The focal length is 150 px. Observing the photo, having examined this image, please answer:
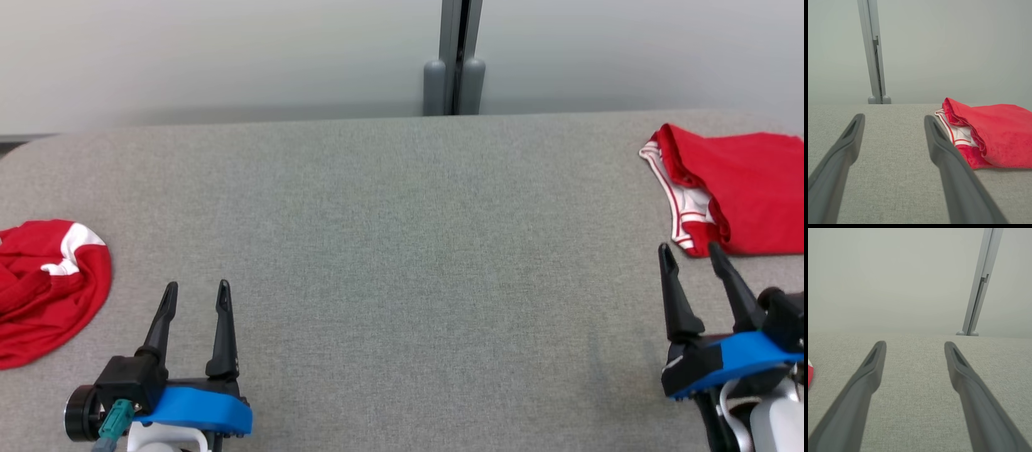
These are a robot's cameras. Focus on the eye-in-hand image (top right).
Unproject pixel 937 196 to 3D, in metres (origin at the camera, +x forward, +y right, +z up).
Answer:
(0.206, 0.022, -0.112)

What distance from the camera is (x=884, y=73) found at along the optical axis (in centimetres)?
64.1

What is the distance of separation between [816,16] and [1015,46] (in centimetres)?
74.4

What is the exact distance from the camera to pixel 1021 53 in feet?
2.01

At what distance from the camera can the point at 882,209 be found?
185 mm

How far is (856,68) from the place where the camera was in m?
0.62

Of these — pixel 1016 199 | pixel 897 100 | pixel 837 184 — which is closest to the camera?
pixel 837 184

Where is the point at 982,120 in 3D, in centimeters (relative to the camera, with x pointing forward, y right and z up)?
(31.7, 12.0, -1.6)

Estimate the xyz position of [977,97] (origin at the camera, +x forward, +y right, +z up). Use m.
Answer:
(0.716, 0.254, 0.064)

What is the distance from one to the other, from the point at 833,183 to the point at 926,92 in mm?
653

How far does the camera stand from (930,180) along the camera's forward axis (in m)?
0.22

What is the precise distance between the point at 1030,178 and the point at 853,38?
25.36 inches

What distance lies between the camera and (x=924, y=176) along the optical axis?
22.8cm

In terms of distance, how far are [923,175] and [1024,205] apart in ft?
0.43

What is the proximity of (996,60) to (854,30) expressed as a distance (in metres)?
0.55

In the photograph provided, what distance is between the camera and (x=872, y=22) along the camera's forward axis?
533 mm

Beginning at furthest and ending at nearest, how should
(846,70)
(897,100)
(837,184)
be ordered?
(897,100) > (846,70) > (837,184)

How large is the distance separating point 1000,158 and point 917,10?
51.6 centimetres

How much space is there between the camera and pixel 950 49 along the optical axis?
0.60 meters

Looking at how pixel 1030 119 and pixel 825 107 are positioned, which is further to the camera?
pixel 825 107

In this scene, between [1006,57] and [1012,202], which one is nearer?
[1012,202]

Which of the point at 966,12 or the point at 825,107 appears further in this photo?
the point at 966,12

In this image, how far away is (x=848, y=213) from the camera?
176mm
